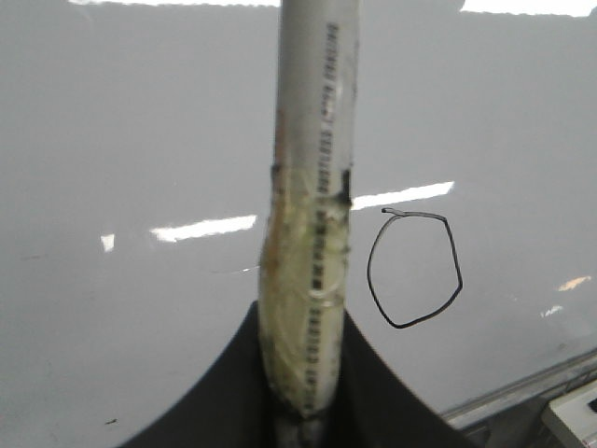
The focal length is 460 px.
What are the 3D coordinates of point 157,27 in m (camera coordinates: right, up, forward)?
(-0.094, 0.118, 0.307)

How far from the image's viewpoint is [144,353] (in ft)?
0.981

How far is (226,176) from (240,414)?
10.50 inches

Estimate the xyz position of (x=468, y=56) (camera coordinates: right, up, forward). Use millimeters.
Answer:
(155, 136, 423)

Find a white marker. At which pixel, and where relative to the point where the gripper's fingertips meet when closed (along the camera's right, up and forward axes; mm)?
(312, 188), offset (3, 36, -47)

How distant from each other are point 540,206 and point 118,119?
393mm

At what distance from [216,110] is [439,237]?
221mm

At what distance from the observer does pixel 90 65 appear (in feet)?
0.951

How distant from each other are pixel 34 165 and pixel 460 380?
37.0 centimetres

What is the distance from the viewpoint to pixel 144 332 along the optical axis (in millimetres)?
300

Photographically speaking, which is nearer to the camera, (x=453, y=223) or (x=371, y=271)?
(x=371, y=271)

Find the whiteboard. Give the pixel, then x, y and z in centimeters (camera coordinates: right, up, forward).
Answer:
(140, 140), at (-10.4, 4.2, 30.2)

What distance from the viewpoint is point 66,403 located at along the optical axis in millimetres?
279

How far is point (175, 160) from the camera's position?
311 mm

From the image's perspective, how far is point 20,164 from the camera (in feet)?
0.897

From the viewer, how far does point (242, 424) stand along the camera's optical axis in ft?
0.214

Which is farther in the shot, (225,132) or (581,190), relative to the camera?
(581,190)

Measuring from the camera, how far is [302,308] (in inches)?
2.74

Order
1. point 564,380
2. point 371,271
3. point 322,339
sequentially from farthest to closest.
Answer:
point 564,380, point 371,271, point 322,339
